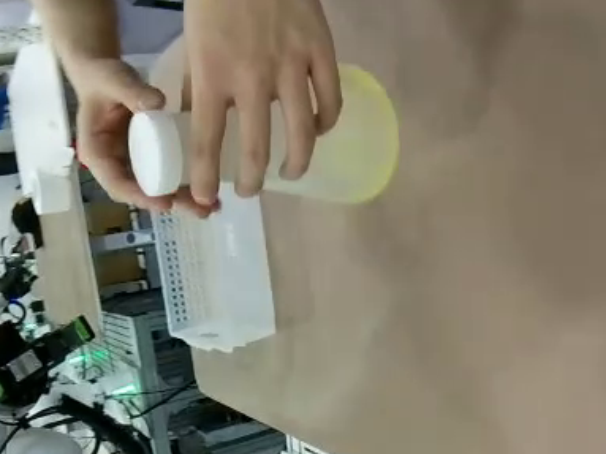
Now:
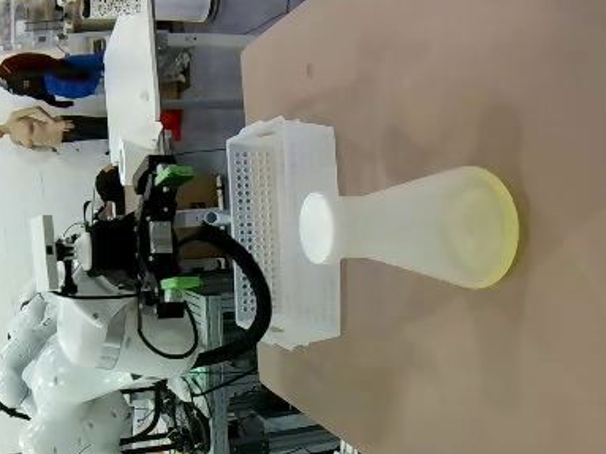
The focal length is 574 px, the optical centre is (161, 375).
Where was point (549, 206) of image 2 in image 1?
[471, 176]
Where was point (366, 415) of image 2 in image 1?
[311, 407]
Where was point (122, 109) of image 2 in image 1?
[31, 141]
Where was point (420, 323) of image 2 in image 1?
[354, 308]
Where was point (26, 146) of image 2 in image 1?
out of view
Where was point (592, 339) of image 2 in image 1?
[529, 296]
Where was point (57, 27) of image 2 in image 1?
out of view
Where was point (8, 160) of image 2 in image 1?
out of view
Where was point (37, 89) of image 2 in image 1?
out of view
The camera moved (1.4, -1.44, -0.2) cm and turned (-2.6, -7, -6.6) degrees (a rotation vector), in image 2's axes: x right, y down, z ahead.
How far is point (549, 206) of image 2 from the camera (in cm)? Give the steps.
In image 1: (471, 176)
Lens distortion: too large to triangulate
Estimated depth ≈ 34.9 cm
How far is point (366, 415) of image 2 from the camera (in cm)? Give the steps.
In image 1: (311, 407)
Lens distortion: too large to triangulate
Estimated depth ≈ 67.1 cm
